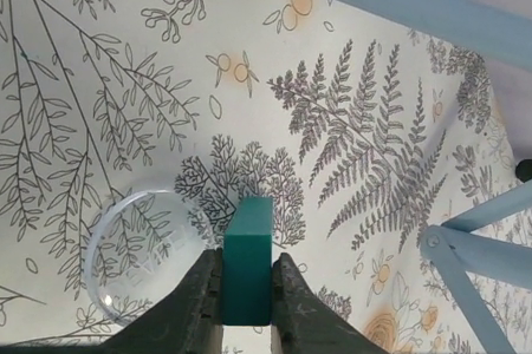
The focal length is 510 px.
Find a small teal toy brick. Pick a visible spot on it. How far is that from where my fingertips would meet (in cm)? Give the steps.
Where the fingertips would meet: at (245, 263), depth ≈ 14.9 cm
Small teal toy brick: at (245, 294), depth ≈ 13.4 cm
Forward = object depth − fingertip depth = 13.4 − 14.9 = -1.5 cm
Right of the fingertips ≈ 0.0 cm
Down from the fingertips ≈ 0.6 cm
Straight-line distance = √(forward² + right² + down²) = √((-1.5)² + 0.0² + 0.6²) = 1.6 cm
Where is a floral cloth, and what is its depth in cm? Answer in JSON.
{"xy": [15, 60], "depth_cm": 14.2}
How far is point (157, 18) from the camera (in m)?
0.168
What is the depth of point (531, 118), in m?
0.347
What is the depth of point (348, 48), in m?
0.233
